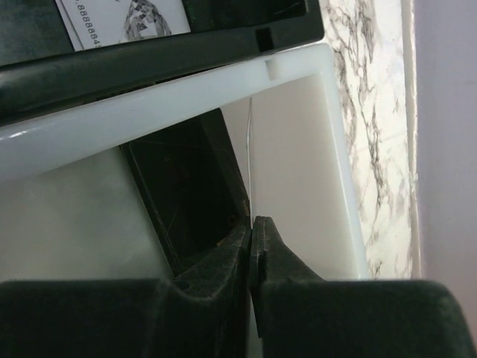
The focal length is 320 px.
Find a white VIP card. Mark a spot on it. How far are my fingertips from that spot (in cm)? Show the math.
Where the fingertips would meet: at (255, 221), depth ≈ 14.9 cm
White VIP card: at (103, 22), depth ≈ 13.7 cm
Ahead = object depth - fingertip depth = 13.7 - 14.9 = -1.2 cm
Right of the fingertips ≈ -6.4 cm
Down from the fingertips ≈ -8.6 cm
Distance = sqrt(ahead^2 + right^2 + down^2) = sqrt((-1.2)^2 + (-6.4)^2 + (-8.6)^2) = 10.8 cm
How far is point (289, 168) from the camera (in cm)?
15.3
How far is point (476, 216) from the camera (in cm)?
37.3
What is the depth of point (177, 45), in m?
0.085
